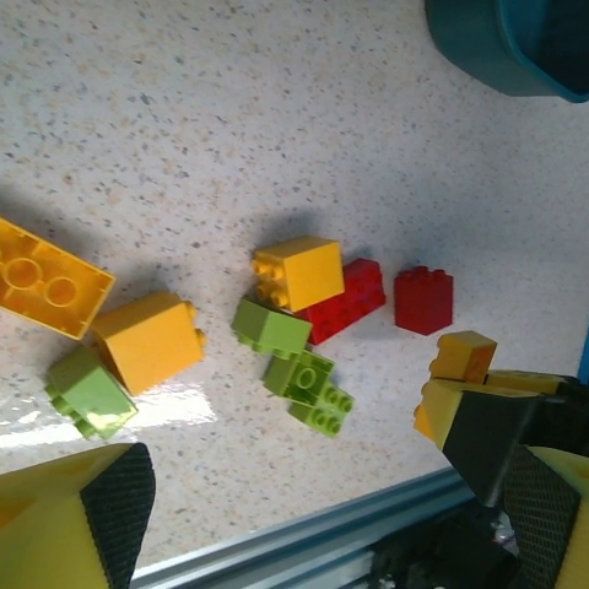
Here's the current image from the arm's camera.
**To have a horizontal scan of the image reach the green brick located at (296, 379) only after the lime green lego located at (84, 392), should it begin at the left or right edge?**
left

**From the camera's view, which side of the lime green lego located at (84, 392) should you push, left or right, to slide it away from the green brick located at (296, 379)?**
right

